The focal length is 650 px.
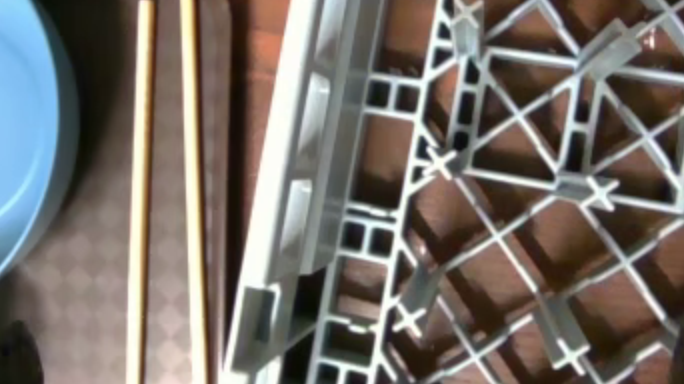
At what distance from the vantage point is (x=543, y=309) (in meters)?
0.26

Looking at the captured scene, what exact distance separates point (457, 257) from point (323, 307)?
66mm

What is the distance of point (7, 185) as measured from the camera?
0.35 metres

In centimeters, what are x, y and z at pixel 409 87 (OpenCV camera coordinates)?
(3.1, -4.9, 29.6)

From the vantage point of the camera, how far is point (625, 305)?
0.956 feet

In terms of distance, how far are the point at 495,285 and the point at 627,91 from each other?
105mm

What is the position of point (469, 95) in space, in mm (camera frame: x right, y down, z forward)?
(58, -45, 296)

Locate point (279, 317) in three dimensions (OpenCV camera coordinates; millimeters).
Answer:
(-24, 47, 250)

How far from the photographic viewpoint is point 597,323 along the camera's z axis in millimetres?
295

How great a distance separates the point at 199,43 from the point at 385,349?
17.6 centimetres

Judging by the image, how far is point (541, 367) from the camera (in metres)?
0.30

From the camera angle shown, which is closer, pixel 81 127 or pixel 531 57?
pixel 531 57

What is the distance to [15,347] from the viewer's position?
0.299 feet

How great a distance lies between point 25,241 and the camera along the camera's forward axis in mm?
305

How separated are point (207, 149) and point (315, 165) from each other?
94 mm

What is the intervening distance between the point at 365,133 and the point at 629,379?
0.16 m

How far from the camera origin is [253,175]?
0.33 metres

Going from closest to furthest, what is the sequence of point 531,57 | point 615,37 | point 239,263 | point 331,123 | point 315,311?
1. point 615,37
2. point 331,123
3. point 531,57
4. point 315,311
5. point 239,263

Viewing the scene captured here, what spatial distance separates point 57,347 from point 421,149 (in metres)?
0.22

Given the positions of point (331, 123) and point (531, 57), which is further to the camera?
point (531, 57)

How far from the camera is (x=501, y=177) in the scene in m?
0.29

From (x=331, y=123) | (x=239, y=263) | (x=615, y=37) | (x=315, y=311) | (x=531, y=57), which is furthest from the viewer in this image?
(x=239, y=263)
